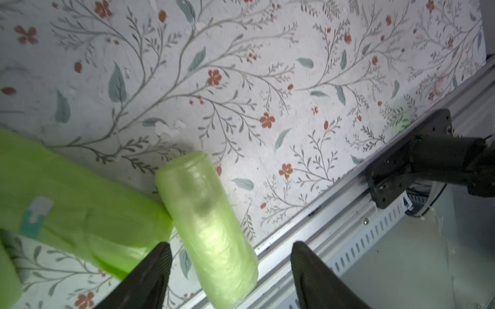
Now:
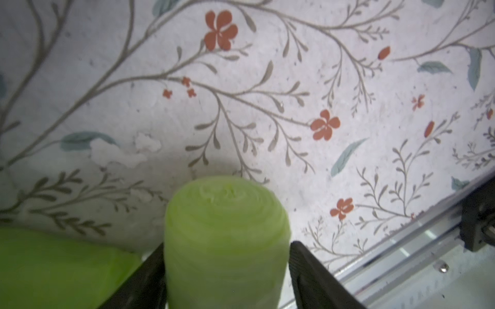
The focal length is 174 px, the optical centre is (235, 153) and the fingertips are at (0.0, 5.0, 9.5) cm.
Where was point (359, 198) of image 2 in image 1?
[295, 164]
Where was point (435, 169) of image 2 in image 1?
[337, 149]
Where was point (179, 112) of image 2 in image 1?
[195, 110]
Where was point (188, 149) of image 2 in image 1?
[199, 129]
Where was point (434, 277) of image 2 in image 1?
[364, 231]
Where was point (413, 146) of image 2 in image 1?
[319, 134]
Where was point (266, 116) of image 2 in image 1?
[236, 114]
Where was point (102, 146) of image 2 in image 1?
[160, 125]
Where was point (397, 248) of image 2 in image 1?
[330, 204]
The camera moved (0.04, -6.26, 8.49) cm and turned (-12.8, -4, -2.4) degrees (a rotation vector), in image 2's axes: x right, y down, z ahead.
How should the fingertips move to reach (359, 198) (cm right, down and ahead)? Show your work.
Same point in image 1: (295, 164)
Lens distortion: small
Without the rotation = (295, 164) rotated by (12.8, 4, 2.4) degrees = (310, 128)
Shift in y = 128 − 198 = -70 px
Pixels from centre = 128 − 153 = -25 px
Depth = (focal length × move down − pixels from centre × move ahead) ÷ shift = (174 × (-6.26) − (-25) × 8.49) ÷ (-70) = (-1089.24 − (-212.25)) ÷ (-70) = -876.99 ÷ (-70) = 12.5 cm
Right of the camera ≈ 9.0 cm
Down from the camera ≈ 3.1 cm
From the fingertips = (right, down, depth) − fingertips = (9.0, 3.1, 12.5) − (0.0, 5.0, 9.5) = (9.0, -1.9, 3.0) cm
Between the fingers? no
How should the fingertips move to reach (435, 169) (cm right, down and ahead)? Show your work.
Same point in image 1: (337, 149)
Lens distortion: small
Without the rotation = (337, 149) rotated by (12.8, 4, 2.4) degrees = (358, 113)
Shift in x = 358 − 435 = -77 px
Pixels from centre = 358 − 235 = 123 px
Depth = (focal length × move right − pixels from centre × move ahead) ÷ shift = (174 × 0.04 − 123 × 8.49) ÷ (-77) = (6.96 − 1044.27) ÷ (-77) = -1037.31 ÷ (-77) = 13.5 cm
Right of the camera ≈ 15.6 cm
Down from the camera ≈ 1.1 cm
From the fingertips = (right, down, depth) − fingertips = (15.6, 1.1, 13.5) − (0.0, 5.0, 9.5) = (15.6, -3.9, 4.0) cm
Between the fingers? no
